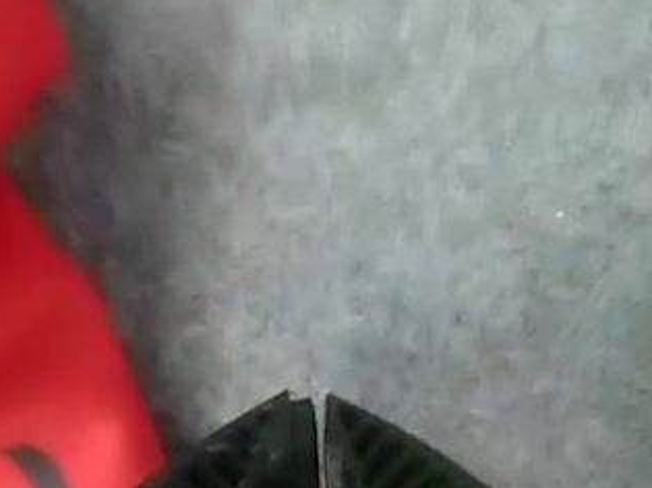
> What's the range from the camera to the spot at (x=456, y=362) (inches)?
~5.3 inches
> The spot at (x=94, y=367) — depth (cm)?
~12.3 centimeters
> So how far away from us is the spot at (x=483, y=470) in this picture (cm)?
~13.6 centimeters
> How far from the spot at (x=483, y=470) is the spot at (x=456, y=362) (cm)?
~1.7 centimeters
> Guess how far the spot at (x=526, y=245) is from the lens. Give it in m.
~0.131 meters
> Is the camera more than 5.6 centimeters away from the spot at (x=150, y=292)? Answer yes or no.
yes
